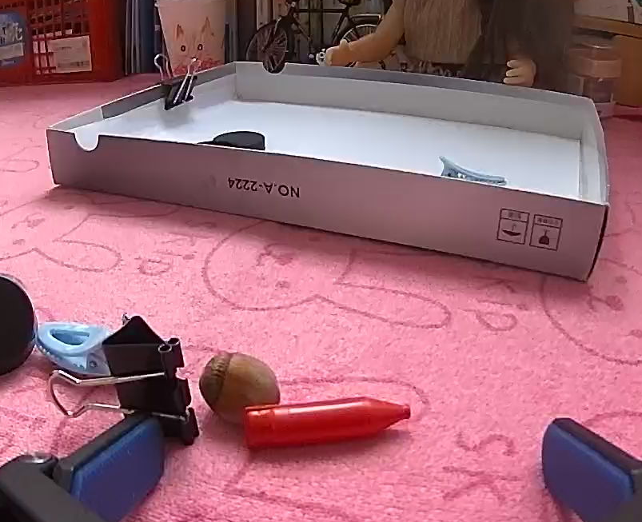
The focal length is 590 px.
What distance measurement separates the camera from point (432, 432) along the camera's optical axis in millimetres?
165

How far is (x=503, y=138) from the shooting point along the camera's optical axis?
1.350 feet

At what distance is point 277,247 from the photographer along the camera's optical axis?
26.5cm

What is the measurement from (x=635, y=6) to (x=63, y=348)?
0.566 m

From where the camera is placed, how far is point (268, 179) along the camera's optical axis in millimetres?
273

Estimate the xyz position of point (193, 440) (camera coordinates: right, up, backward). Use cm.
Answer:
(-3.6, -5.1, -16.1)

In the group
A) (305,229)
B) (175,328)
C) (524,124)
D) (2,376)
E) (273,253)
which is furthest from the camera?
(524,124)

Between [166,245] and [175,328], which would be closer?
[175,328]

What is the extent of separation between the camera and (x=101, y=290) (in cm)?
23.3

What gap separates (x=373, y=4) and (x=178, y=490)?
561 mm

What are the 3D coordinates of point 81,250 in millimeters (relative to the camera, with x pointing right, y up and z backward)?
(-111, 5, -262)

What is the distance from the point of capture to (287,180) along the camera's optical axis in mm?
269

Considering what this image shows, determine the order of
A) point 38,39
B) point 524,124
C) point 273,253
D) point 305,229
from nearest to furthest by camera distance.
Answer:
1. point 273,253
2. point 305,229
3. point 524,124
4. point 38,39

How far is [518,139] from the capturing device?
41.1 centimetres

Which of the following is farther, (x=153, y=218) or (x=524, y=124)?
(x=524, y=124)

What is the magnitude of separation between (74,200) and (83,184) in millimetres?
14

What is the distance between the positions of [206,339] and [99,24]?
1.867ft

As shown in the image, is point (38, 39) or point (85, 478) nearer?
point (85, 478)

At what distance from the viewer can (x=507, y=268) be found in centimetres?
24.7

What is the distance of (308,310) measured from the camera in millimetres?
222

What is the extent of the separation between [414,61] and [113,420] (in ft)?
1.467

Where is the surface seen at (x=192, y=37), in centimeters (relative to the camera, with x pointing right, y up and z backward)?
(-13.3, 22.8, -57.1)
